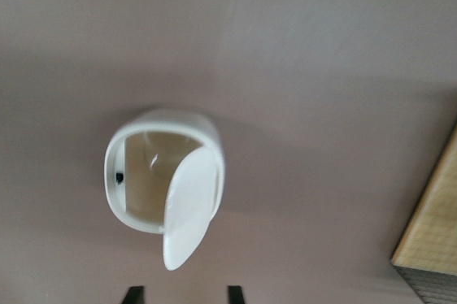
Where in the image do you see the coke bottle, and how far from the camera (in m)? Not in frame.
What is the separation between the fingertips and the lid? About 0.16m.
